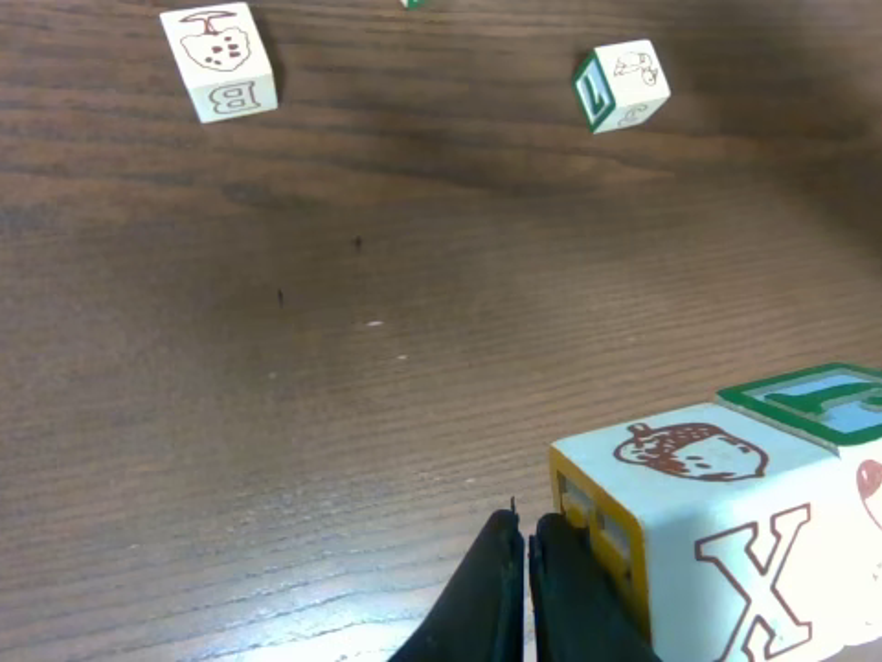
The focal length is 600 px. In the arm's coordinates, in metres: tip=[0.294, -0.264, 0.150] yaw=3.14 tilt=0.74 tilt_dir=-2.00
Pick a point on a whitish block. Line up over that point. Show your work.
Whitish block: pixel (219, 52)
Going straight down, the gripper lands at: (392, 490)
Error right in the image ~ -0.074 m
Error up in the image ~ 0.156 m
Image right, in the arm's axes = (cos(yaw), sin(yaw)) = (cos(3.14), sin(3.14)) = (-1.000, 0.002)
Image up, in the arm's axes = (-sin(yaw), cos(yaw)) = (-0.002, -1.000)
Move = error right * image right + error up * image up = -0.074 * (-1.000, 0.002) + 0.156 * (-0.002, -1.000) = (0.074, -0.156) m
Goal = tip + move = (0.294, -0.264) + (0.074, -0.156) = (0.368, -0.420) m
Length of the move = sqrt(0.074**2 + (-0.156)**2) = 0.173 m
Lined up already (within 0.02 m)? 0.173 >= 0.02, so no
